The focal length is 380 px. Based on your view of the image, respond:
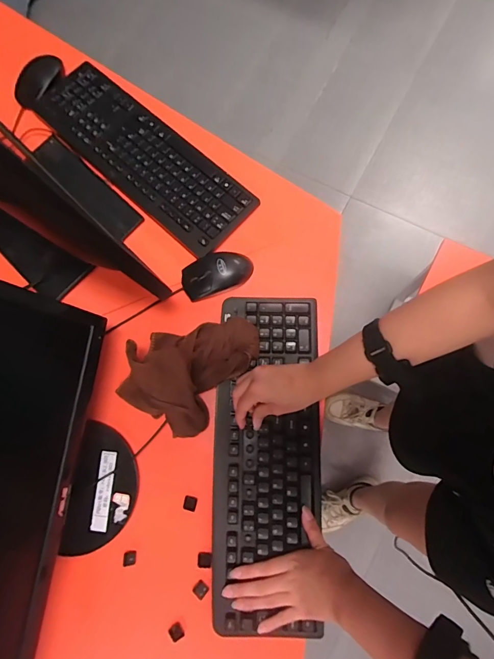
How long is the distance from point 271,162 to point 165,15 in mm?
1034

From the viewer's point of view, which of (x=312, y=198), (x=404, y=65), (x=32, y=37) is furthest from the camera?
(x=404, y=65)

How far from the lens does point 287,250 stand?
0.596m

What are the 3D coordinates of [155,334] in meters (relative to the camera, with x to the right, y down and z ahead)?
(-0.137, 0.008, 0.561)

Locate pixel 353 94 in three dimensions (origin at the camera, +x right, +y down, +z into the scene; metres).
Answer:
(0.457, -1.003, 1.603)

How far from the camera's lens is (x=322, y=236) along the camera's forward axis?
601mm

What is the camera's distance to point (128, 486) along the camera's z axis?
536 millimetres

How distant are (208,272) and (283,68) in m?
1.519

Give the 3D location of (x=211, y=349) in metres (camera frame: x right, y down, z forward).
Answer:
(-0.048, 0.026, 0.499)

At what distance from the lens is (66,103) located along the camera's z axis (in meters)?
0.678

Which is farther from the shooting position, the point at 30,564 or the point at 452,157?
the point at 452,157

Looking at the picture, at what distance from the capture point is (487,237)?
142.6cm

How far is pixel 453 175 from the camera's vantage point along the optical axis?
1.494 meters

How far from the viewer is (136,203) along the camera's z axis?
619 millimetres

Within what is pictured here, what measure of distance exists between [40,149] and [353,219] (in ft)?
3.679

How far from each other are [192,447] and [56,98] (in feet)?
2.184

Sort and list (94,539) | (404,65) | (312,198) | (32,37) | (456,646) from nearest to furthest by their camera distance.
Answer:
(456,646) < (94,539) < (312,198) < (32,37) < (404,65)

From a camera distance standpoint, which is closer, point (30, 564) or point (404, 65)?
point (30, 564)

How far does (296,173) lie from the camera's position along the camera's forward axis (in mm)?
1512

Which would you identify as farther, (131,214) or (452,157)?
(452,157)

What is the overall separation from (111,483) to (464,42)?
223.7 centimetres

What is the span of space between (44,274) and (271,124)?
4.251 ft

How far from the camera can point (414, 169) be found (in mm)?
1502
